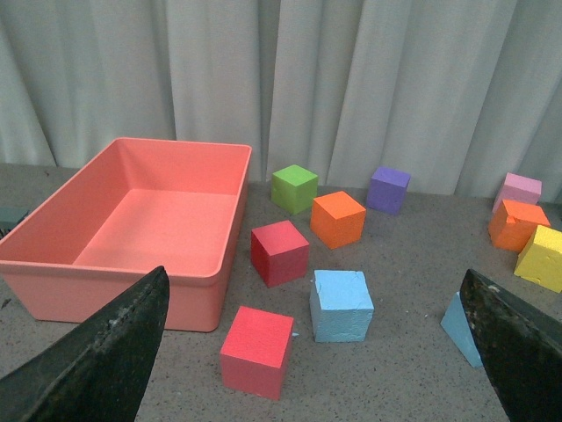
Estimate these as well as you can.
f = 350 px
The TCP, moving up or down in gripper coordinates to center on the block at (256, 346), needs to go 21 cm down.
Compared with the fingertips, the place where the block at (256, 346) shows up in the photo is lower.
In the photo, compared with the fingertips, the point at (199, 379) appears lower.
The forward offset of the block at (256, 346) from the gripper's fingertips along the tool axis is 15 cm.
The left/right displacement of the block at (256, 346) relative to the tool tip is 3 cm left.
